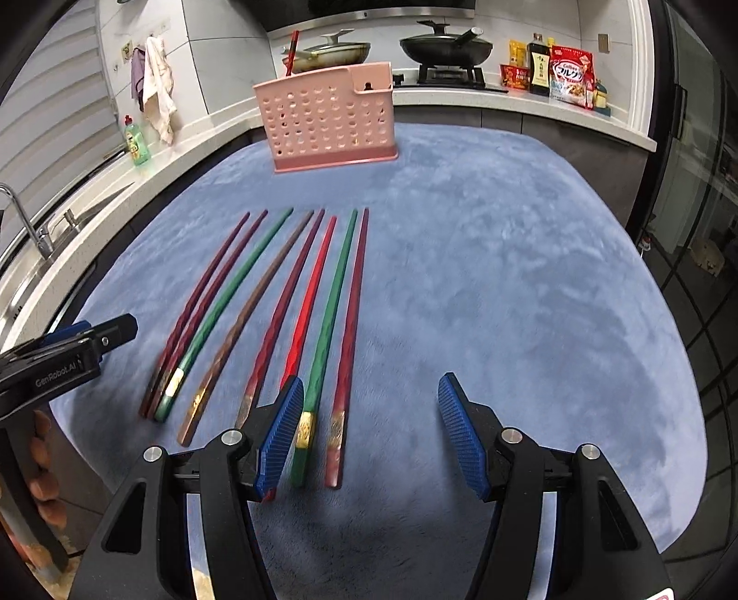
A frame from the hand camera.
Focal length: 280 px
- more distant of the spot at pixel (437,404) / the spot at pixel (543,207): The spot at pixel (543,207).
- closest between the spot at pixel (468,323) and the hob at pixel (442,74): The spot at pixel (468,323).
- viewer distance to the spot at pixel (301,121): 315 mm.
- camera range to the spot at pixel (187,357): 171 mm.
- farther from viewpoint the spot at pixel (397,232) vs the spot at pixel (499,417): The spot at pixel (397,232).
